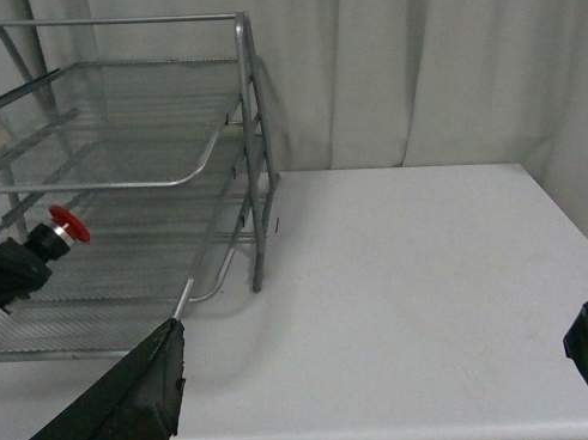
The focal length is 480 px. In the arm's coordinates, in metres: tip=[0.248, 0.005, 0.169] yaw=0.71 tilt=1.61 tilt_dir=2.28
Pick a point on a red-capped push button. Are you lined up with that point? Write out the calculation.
Red-capped push button: pixel (62, 217)
Spot straight below the gripper: below the image
Gap right in the image: about -0.217 m
Gap up in the image: about 0.254 m
Image right, in the arm's axes = (cos(yaw), sin(yaw)) = (cos(0.71), sin(0.71)) = (0.758, 0.652)
Image up, in the arm's axes = (-sin(yaw), cos(yaw)) = (-0.652, 0.758)
Move = gap right * image right + gap up * image up = -0.217 * (0.758, 0.652) + 0.254 * (-0.652, 0.758) = (-0.330, 0.051) m
New position = tip + move = (0.248, 0.005) + (-0.330, 0.051) = (-0.082, 0.056) m
Distance to move = sqrt((-0.330)^2 + 0.051^2) = 0.334 m
Lined up (within 0.02 m)? 0.334 >= 0.02, so no
